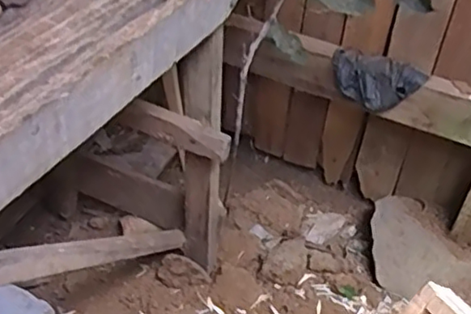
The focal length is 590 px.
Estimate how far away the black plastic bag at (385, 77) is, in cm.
111.3
